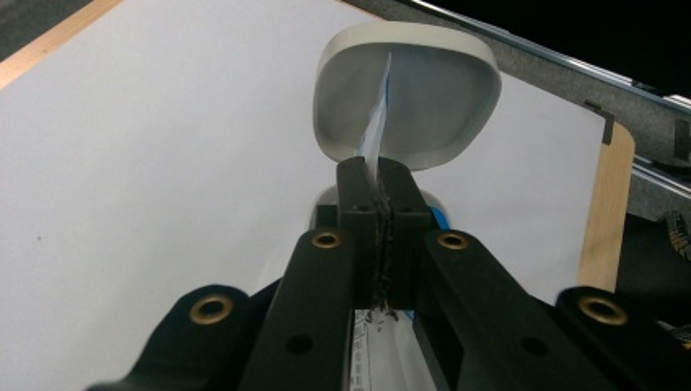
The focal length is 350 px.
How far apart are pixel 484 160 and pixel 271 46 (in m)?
0.240

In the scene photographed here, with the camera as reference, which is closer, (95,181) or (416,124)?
(416,124)

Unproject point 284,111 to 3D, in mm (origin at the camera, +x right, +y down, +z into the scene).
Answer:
(-55, -76, 325)

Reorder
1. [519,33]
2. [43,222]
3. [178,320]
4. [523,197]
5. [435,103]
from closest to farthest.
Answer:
[178,320] → [435,103] → [43,222] → [523,197] → [519,33]

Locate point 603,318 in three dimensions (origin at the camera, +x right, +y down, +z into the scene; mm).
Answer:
(46, 22, 62)

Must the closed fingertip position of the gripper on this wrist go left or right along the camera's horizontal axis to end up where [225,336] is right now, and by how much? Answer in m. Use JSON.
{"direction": "left", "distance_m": 0.030}

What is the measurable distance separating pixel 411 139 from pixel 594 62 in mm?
1439

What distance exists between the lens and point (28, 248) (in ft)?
0.811

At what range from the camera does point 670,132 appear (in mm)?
1266

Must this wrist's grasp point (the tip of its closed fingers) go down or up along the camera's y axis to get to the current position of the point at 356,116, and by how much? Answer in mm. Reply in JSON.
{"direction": "up", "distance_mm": 42}

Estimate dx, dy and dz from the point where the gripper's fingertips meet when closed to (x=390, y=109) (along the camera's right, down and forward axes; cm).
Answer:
(1.0, -4.4, 4.5)

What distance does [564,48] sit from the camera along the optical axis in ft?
4.069

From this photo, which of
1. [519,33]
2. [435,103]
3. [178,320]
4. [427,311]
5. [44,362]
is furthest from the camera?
[519,33]

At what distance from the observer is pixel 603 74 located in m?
1.255

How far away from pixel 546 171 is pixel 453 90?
0.236m

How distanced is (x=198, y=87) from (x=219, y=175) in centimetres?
9.8

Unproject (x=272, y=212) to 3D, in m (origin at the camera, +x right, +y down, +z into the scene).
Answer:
(-0.056, 0.014, 0.280)

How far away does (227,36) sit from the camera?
1.183ft

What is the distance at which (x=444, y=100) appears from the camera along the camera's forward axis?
151 millimetres

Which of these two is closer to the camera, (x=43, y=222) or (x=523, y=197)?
(x=43, y=222)

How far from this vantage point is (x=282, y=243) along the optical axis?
0.270 metres

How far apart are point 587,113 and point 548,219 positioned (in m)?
0.145

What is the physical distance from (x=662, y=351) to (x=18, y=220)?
0.349 metres

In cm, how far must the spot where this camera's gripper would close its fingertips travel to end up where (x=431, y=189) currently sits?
20.4

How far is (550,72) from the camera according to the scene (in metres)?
1.323

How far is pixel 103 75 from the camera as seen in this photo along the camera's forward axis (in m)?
0.322
